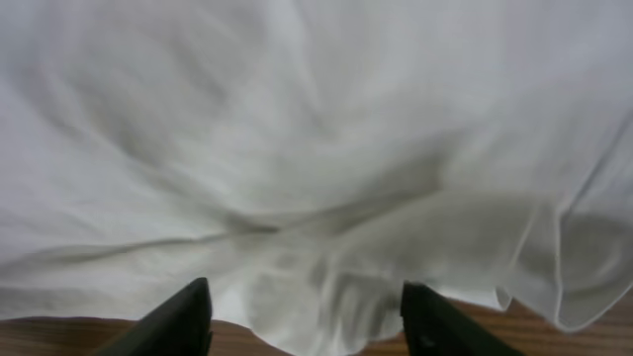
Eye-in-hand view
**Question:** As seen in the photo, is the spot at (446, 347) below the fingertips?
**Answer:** yes

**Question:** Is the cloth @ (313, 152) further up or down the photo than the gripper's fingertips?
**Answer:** up

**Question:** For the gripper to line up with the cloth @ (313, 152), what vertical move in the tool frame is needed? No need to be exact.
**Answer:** 3 centimeters up

